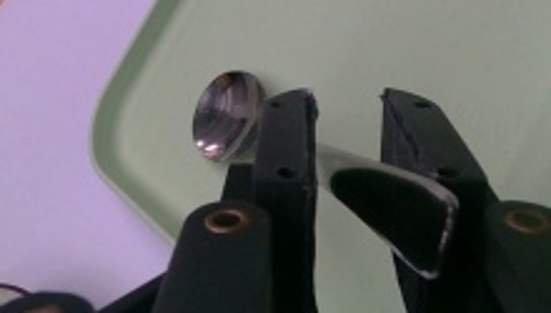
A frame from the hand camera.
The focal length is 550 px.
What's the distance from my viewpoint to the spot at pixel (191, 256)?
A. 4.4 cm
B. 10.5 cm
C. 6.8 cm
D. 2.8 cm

C

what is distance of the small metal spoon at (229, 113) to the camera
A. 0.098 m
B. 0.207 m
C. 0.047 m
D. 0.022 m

B

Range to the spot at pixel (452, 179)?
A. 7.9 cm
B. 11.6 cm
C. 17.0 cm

A

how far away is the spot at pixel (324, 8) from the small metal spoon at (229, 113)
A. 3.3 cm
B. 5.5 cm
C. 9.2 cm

B

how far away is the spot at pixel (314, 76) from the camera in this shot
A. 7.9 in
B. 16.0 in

A

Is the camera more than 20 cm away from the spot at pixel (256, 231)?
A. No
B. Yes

A

